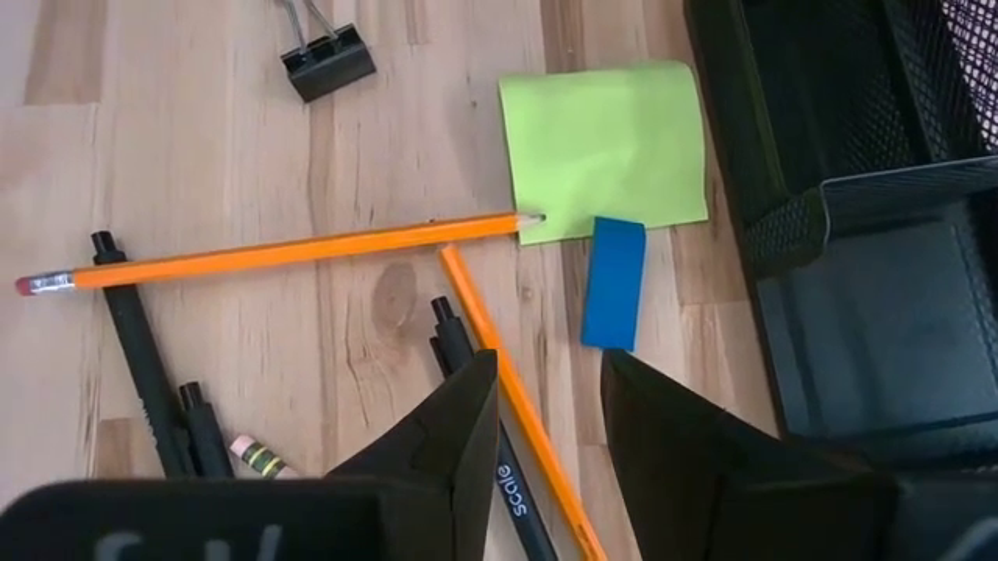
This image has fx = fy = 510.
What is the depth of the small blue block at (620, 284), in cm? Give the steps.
Real size: about 1.9 cm
Endpoints: (588, 281), (640, 287)
Size in the image = sqrt((640 - 588)^2 + (287 - 281)^2) = 52 px
Distance from the camera = focal length * real size / size in the image = 510 * 1.9 / 52 = 18.6 cm
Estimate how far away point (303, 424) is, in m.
0.186
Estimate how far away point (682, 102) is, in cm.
19.4
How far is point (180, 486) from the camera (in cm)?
3.4
